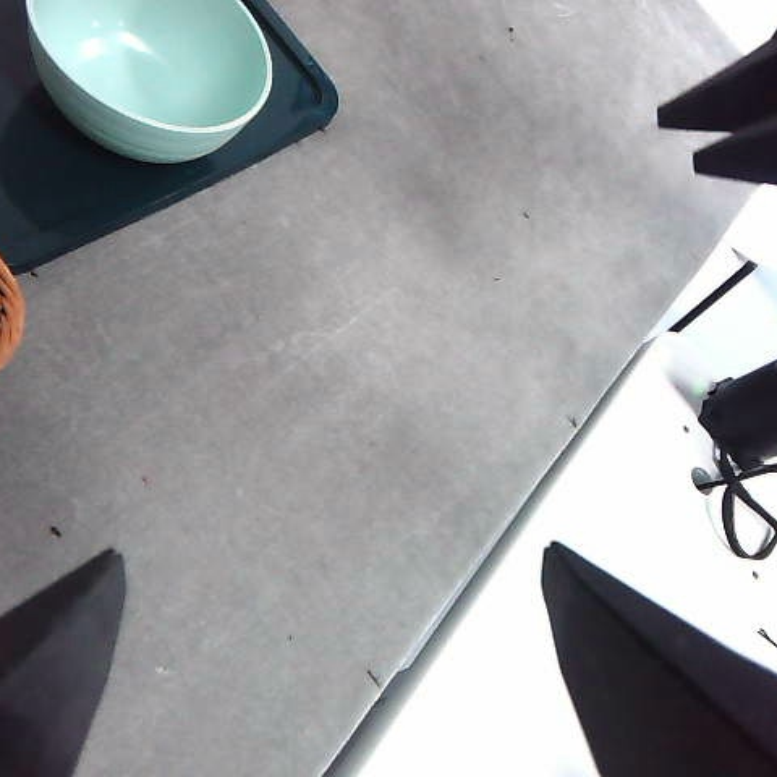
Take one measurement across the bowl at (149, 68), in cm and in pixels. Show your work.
Real span ≈ 11.1 cm
Opposite edges: (42, 81), (271, 81)
Span in the image = 271 − 42 = 229 px
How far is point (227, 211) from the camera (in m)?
0.416
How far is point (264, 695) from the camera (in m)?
0.322
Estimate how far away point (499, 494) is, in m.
0.425
